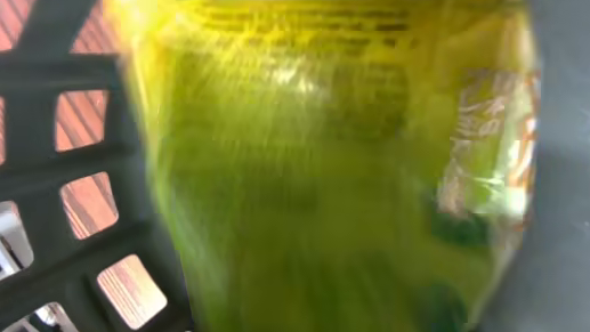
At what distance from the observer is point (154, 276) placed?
4.77 inches

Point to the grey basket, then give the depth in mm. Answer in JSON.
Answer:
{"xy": [59, 175], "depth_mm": 105}

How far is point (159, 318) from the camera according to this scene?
0.116m

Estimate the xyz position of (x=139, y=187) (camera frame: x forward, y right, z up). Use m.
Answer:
(0.124, -0.050, -0.007)

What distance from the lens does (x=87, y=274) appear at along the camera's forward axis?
108 mm

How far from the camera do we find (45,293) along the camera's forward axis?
0.325ft

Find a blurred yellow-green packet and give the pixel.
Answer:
(333, 163)

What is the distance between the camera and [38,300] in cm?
9.8

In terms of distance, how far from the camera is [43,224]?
102mm

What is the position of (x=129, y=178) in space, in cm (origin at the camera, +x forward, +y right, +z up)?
(12.2, -5.2, -0.4)

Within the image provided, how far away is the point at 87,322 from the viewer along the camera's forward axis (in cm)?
10.3

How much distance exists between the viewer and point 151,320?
0.376 feet
